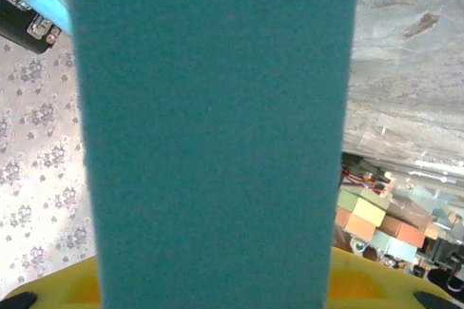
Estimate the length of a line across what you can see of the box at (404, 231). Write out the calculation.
Physical span ≈ 11.1 cm
Edges: (382, 222), (423, 240)
Span in the image = √((423 − 382)² + (240 − 222)²) = 45 px
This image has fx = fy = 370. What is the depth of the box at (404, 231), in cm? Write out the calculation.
Depth = focal length × physical span / span in the image = 370 × 11.1 / 45 = 91.3 cm
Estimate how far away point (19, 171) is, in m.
0.717
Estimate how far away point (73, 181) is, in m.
0.749
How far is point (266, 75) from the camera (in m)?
0.047
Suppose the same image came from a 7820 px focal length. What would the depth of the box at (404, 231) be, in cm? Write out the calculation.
Depth = focal length × physical span / span in the image = 7820 × 11.1 / 45 = 1928.9 cm
